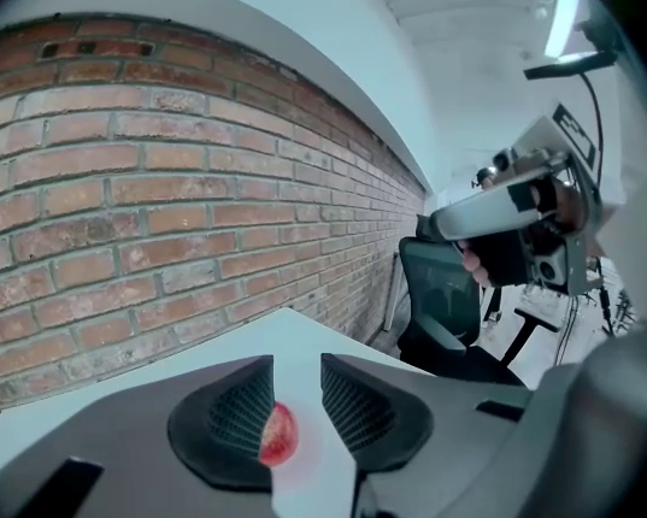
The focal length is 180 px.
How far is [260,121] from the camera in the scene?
0.359m

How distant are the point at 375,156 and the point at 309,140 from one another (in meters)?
0.541

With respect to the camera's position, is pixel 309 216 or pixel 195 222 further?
pixel 309 216

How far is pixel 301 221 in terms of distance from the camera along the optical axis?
52.5 centimetres

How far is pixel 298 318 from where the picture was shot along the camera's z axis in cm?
46.2

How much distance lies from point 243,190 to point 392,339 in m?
1.652

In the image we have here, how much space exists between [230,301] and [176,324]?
0.421 feet

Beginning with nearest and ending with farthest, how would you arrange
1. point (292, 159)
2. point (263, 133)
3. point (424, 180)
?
point (263, 133), point (292, 159), point (424, 180)

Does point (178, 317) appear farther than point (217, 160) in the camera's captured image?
No

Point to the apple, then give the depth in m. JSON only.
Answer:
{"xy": [280, 436], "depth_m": 0.127}

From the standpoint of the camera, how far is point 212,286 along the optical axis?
0.334 metres

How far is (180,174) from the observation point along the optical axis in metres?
0.251

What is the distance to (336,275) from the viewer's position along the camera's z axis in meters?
0.740

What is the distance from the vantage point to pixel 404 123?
82.7cm

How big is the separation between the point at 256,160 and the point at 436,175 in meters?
2.879

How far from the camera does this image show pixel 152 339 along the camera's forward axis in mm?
233

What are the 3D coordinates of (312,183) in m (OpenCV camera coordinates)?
(-0.030, -0.232, 0.538)

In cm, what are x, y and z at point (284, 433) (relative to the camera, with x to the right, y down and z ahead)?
(-3.3, 17.4, 13.2)
